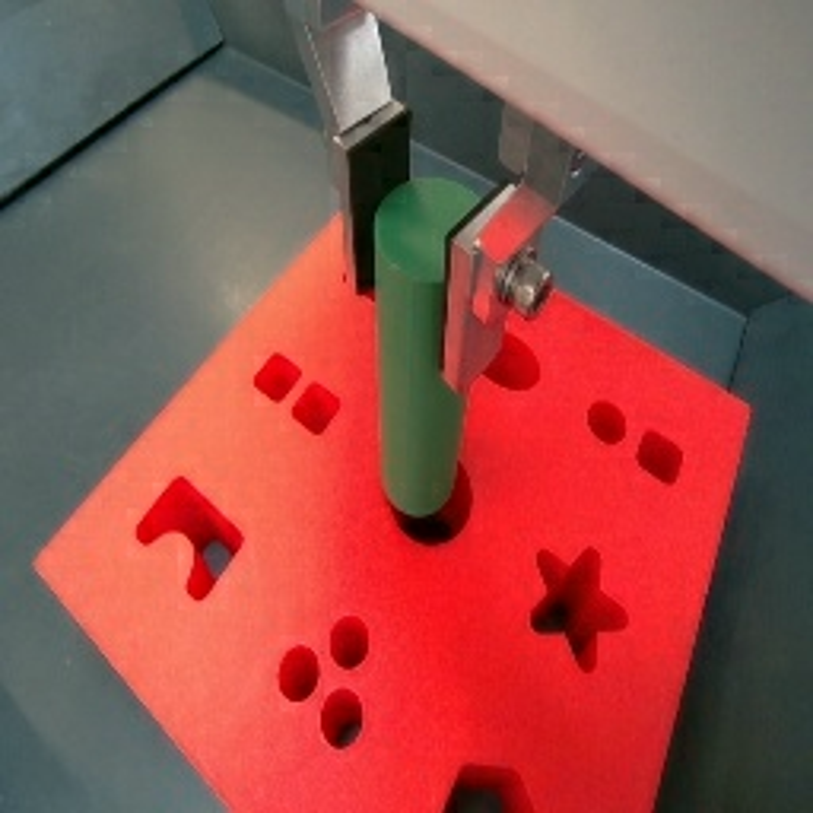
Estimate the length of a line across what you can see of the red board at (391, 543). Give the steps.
Physical size ≈ 24.7 cm
Opposite edges: (113, 472), (698, 622)
Size in pixels = √((698 − 113)² + (622 − 472)²) = 604 px
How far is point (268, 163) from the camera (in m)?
0.404
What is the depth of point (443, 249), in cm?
13.1
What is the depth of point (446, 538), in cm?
25.0
